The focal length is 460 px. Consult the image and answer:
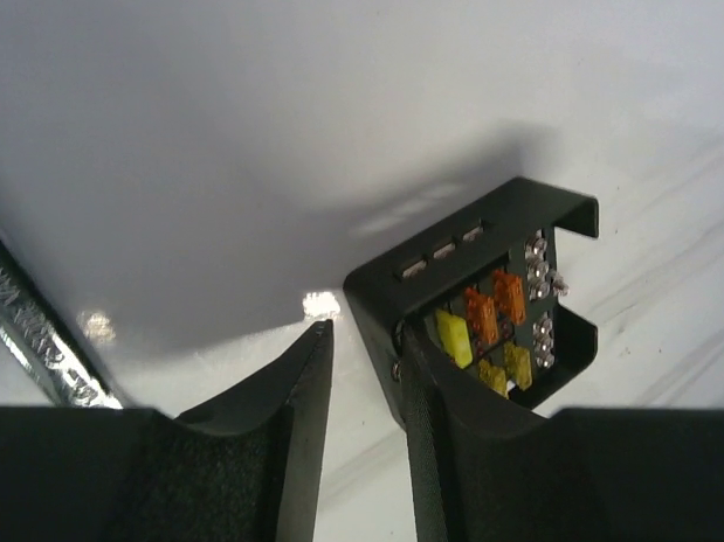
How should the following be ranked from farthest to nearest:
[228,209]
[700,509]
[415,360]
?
[228,209] → [415,360] → [700,509]

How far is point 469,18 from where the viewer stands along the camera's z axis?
0.461 feet

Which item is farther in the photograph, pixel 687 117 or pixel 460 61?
pixel 687 117

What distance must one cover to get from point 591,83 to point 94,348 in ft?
0.64

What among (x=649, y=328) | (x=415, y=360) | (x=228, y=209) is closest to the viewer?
(x=415, y=360)

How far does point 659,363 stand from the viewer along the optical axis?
317mm

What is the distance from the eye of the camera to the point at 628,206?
0.22 meters

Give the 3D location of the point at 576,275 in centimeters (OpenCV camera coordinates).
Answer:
(10.5, 0.2, 22.3)

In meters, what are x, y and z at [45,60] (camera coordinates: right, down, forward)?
(-0.068, -0.045, 0.098)

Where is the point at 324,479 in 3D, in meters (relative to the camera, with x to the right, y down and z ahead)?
(-0.016, 0.089, 0.195)

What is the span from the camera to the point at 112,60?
0.10 m

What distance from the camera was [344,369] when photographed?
0.17 m

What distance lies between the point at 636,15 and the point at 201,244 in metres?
0.18

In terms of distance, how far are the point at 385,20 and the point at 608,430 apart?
0.13 meters

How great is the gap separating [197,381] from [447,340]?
0.08 m

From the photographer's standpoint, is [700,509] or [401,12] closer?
[700,509]

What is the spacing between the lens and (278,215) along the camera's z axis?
0.451ft

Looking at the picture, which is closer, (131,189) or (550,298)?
(131,189)

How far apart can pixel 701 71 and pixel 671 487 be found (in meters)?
0.24

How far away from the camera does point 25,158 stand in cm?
10.3

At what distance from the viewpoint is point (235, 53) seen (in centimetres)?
11.4

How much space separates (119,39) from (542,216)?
131 millimetres

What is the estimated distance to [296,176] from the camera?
0.14 metres
